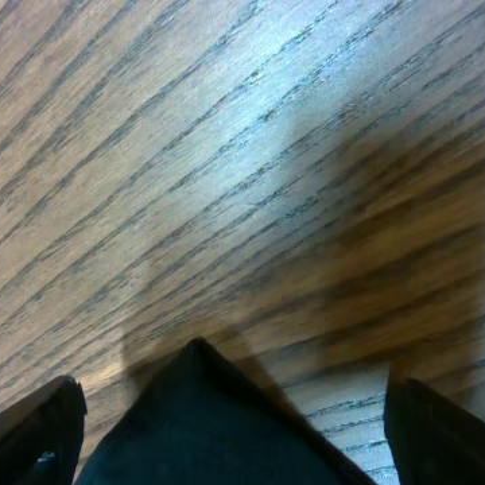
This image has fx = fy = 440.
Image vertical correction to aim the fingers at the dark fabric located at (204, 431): Down.
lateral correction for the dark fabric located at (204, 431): 8 millimeters left.
